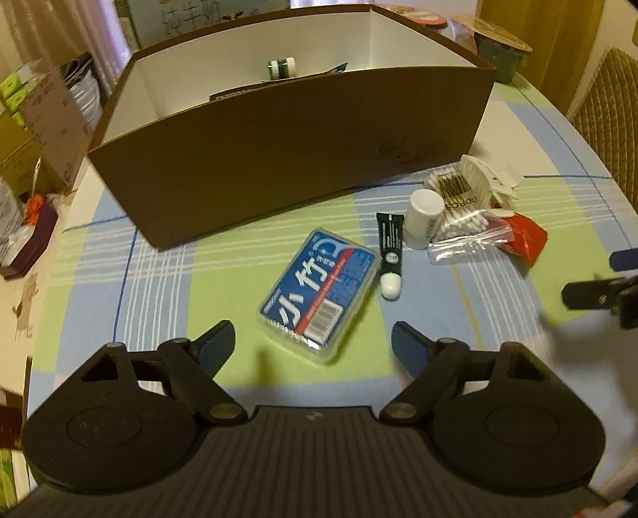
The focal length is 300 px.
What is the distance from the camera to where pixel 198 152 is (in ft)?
0.591

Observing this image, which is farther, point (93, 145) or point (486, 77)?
point (486, 77)

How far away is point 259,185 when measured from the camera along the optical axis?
8.96 inches

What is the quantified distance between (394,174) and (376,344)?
0.538 ft

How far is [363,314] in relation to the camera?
21.1 cm

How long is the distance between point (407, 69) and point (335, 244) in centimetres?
13.9

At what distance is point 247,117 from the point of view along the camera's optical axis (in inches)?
6.81

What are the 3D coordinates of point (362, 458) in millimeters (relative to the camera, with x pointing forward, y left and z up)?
(47, -8, -38)

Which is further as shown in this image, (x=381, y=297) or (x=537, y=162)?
(x=537, y=162)

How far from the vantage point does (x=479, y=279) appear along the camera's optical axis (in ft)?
0.724

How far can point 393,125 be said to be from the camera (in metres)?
0.221

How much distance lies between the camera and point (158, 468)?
3.9 centimetres

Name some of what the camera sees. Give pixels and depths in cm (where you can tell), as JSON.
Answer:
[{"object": "adjacent black tube", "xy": [388, 252], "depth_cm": 22.5}, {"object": "blue-labelled clear plastic toothpick case", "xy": [319, 288]}, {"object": "checked tabletop", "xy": [167, 278], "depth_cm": 23.2}, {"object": "brown cardboard box", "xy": [279, 150], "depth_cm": 20.5}]

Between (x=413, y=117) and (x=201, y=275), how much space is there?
0.714 feet

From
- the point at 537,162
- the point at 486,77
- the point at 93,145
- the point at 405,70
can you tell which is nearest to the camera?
the point at 93,145

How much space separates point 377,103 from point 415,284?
139mm

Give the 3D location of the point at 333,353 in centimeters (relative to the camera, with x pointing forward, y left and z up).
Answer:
(18.3, -0.9, -6.0)

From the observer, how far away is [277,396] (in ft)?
0.596
